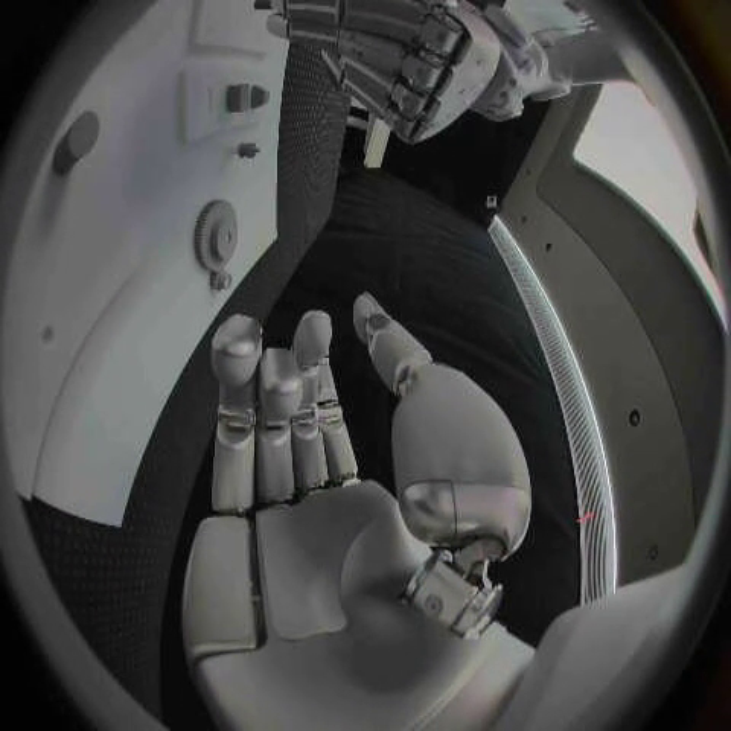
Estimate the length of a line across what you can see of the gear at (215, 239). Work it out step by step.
Real size ~ 6.1 cm
Edges: (215, 201), (215, 273)
Apparent size = 273 - 201 = 72 px
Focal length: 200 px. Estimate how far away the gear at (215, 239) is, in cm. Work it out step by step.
Distance from the camera = focal length * real size / apparent size = 200 * 6.1 / 72 = 16.9 cm
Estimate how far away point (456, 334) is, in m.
1.05
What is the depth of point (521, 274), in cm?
168.1
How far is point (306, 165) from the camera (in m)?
0.34
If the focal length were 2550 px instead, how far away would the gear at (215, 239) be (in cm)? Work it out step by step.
Distance from the camera = focal length * real size / apparent size = 2550 * 6.1 / 72 = 216.0 cm
